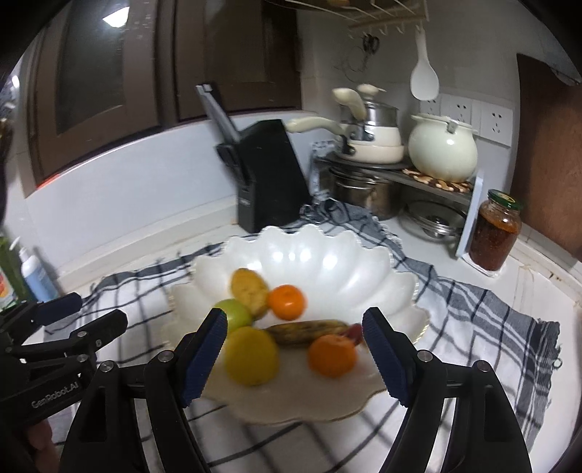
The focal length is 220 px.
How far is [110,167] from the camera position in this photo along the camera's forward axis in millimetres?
315

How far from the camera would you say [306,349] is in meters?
0.23

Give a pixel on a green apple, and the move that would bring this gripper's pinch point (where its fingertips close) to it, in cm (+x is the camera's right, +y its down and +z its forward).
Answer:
(234, 313), offset (-6.6, 3.2, 10.4)

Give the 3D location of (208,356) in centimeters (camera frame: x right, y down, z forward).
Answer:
(-3.7, 4.6, 8.5)

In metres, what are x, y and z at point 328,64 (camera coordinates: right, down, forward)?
(0.096, -0.524, 0.466)

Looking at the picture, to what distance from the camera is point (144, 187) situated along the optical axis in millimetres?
384

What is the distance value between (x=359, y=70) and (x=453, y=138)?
32.0 centimetres

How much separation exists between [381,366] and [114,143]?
55.1cm

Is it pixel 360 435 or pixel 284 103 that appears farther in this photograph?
pixel 284 103

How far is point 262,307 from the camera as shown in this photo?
0.881ft

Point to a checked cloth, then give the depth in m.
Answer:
(472, 316), 0.246 m

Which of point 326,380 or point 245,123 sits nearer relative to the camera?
point 326,380

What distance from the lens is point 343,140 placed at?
0.45m

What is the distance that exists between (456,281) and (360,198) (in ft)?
0.90

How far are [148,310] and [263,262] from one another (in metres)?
0.21

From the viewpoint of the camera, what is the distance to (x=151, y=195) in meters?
0.40

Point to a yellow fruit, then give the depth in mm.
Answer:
(251, 354), 183 mm

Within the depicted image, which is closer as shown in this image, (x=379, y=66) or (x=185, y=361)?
(x=185, y=361)

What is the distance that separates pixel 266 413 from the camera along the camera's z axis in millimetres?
141

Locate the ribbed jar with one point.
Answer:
(494, 233)

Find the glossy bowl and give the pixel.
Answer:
[327, 255]

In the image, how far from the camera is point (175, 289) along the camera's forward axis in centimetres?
23.7
